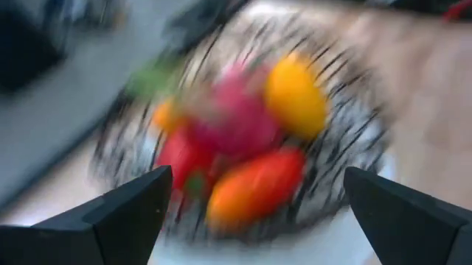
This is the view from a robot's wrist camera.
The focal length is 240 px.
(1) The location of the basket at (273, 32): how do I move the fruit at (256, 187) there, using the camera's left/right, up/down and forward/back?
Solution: right 6.0 centimeters, up 28.4 centimeters, forward 28.9 centimeters
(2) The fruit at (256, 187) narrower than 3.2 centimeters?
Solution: no
